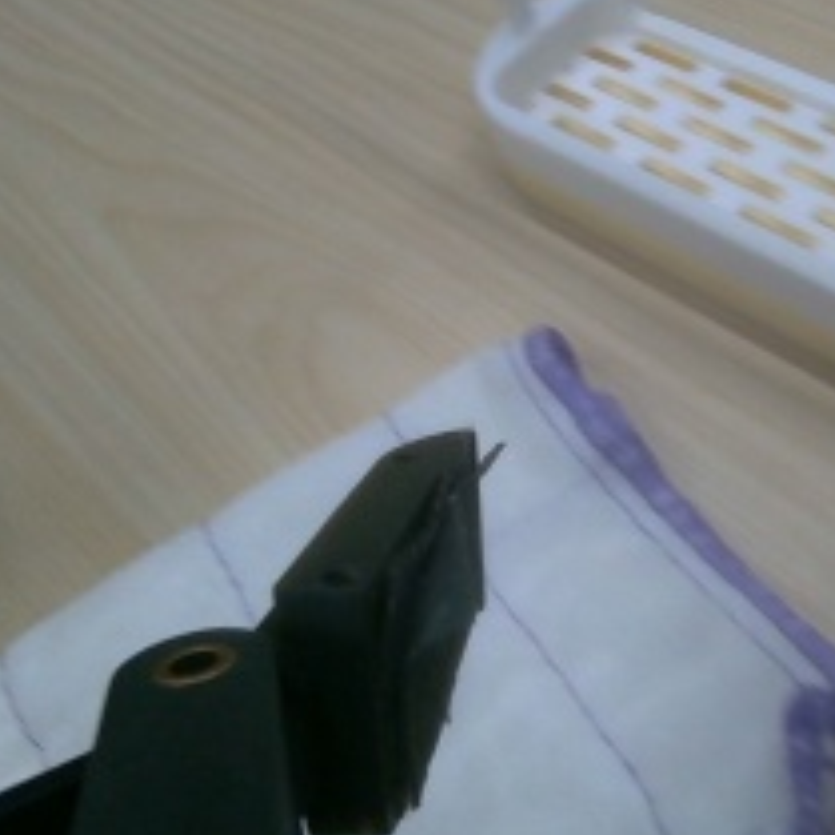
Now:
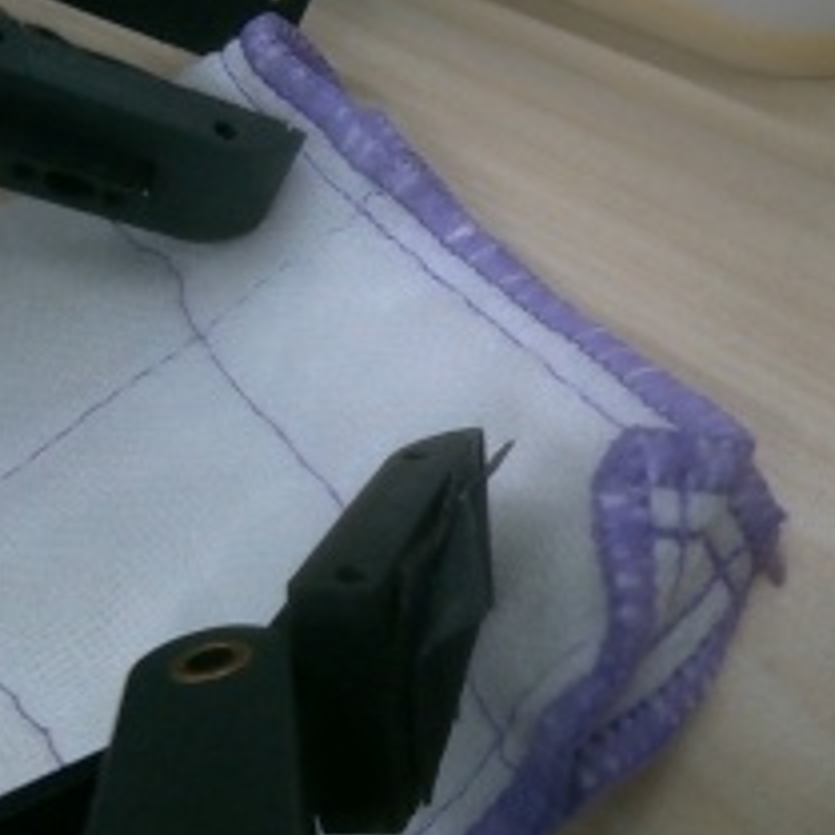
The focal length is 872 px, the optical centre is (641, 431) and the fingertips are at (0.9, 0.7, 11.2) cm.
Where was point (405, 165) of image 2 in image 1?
[629, 446]
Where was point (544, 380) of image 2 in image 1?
[727, 624]
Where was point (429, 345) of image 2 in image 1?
[643, 587]
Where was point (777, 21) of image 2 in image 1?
out of view
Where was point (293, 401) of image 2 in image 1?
[544, 618]
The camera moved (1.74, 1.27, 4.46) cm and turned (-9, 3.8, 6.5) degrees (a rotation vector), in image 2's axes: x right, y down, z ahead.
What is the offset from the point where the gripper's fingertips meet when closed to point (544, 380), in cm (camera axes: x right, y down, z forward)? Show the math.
Same point in image 1: (727, 624)
Lens distortion: small
With the camera's turn undone = (727, 624) rotated by (9, -3.8, -6.5) degrees = (681, 476)
Disparity in x = 681 − 544 = 137 px
Pixels from centre = 681 − 641 = 40 px
Depth = (focal length × move right − pixels from centre × move ahead) ÷ disparity = (872 × 1.74 − 40 × 4.46) ÷ 137 = (1517.28 − 178.4) ÷ 137 = 1338.88 ÷ 137 = 9.8 cm
Right of the camera = (x − centre x) × depth ÷ focal length = (544 − 641) × 9.8 ÷ 872 = -1.1 cm
Down from the camera = (y − centre y) × depth ÷ focal length = (380 − 431) × 9.8 ÷ 872 = -0.6 cm
From the fingertips = (right, down, depth) − fingertips = (-1.1, -0.6, 9.8) − (0.9, 0.7, 11.2) = (-2.0, -1.3, -1.4) cm
Between the fingers? maybe
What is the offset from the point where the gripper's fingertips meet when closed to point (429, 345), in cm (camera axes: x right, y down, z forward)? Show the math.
Same point in image 1: (643, 587)
Lens distortion: small
With the camera's turn undone = (643, 587) rotated by (9, -3.8, -6.5) degrees = (595, 451)
Disparity in x = 595 − 429 = 166 px
Pixels from centre = 595 − 641 = -46 px
Depth = (focal length × move right − pixels from centre × move ahead) ÷ disparity = (872 × 1.74 − (-46) × 4.46) ÷ 166 = (1517.28 − (-205.16)) ÷ 166 = 1722.44 ÷ 166 = 10.4 cm
Right of the camera = (x − centre x) × depth ÷ focal length = (429 − 641) × 10.4 ÷ 872 = -2.5 cm
Down from the camera = (y − centre y) × depth ÷ focal length = (345 − 431) × 10.4 ÷ 872 = -1.0 cm
From the fingertips = (right, down, depth) − fingertips = (-2.5, -1.0, 10.4) − (0.9, 0.7, 11.2) = (-3.4, -1.7, -0.8) cm
Between the fingers? no
